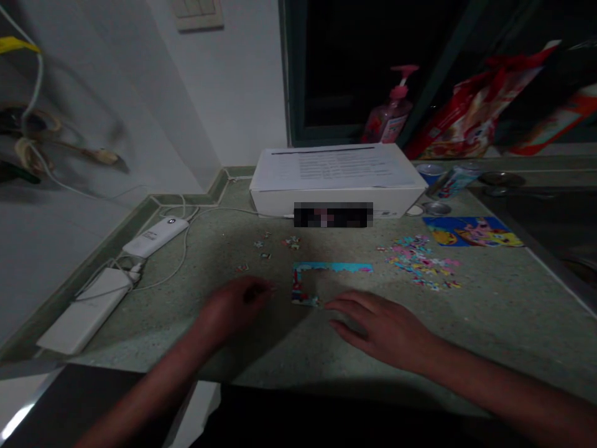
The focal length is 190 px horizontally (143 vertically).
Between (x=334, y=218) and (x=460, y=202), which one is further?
(x=460, y=202)

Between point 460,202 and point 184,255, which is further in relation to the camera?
point 460,202

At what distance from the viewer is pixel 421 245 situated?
1.428ft

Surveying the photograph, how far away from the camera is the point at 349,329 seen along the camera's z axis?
0.276m

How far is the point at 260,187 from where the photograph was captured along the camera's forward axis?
40.3cm

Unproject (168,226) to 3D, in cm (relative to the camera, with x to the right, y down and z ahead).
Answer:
(-32.6, 0.9, 44.7)

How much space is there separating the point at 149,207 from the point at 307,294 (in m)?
0.510

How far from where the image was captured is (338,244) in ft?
1.428

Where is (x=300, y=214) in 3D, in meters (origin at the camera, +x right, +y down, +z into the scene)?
(0.003, -0.029, 0.462)

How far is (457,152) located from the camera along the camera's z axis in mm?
533

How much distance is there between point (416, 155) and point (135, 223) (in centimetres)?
81.2

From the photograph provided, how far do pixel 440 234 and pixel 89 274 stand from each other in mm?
757

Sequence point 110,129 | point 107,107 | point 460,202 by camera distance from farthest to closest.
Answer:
point 460,202 > point 110,129 > point 107,107

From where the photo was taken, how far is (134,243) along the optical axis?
0.407 meters

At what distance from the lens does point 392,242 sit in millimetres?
441

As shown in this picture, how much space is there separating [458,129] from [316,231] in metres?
0.463

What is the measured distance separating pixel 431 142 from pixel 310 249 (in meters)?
0.494

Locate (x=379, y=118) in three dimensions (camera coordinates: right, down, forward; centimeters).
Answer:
(19.7, -34.4, 50.2)

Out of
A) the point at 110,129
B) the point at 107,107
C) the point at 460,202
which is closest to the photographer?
the point at 107,107

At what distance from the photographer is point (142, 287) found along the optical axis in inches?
14.27

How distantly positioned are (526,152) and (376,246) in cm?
55.8

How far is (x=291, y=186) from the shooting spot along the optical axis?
0.406m

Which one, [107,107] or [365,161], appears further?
[365,161]
